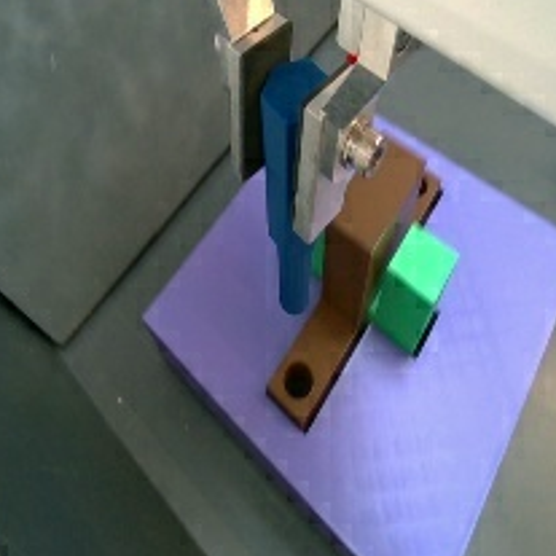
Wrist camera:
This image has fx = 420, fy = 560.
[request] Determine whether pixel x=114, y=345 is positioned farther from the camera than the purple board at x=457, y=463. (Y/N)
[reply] Y
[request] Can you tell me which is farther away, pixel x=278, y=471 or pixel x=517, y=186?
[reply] pixel x=517, y=186
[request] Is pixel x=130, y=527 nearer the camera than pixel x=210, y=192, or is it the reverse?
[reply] pixel x=130, y=527
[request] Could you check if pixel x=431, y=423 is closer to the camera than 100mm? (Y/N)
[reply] N
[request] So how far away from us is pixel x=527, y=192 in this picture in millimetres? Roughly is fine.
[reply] 396mm
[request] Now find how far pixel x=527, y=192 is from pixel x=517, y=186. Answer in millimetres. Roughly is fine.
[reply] 10mm
